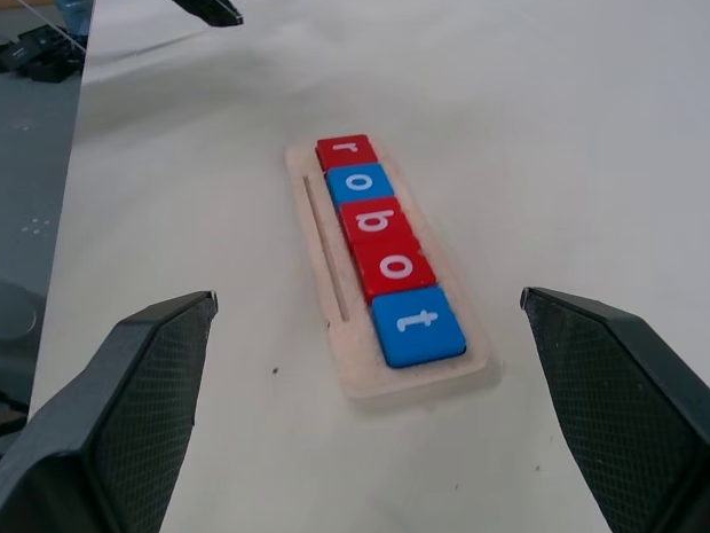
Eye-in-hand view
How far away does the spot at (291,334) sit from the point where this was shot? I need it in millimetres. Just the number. 184
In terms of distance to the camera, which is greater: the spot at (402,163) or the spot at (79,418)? spot at (402,163)
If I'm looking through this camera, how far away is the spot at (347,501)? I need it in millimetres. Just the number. 139
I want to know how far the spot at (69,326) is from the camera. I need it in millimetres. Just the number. 198
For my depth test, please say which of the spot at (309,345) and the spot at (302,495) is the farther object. spot at (309,345)
